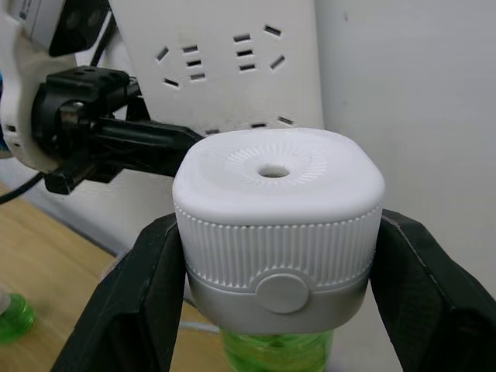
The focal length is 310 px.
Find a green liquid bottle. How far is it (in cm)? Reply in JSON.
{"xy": [277, 350], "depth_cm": 8.8}
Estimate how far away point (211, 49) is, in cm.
13.1
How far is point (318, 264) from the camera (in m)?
0.070
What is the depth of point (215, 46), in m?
0.130
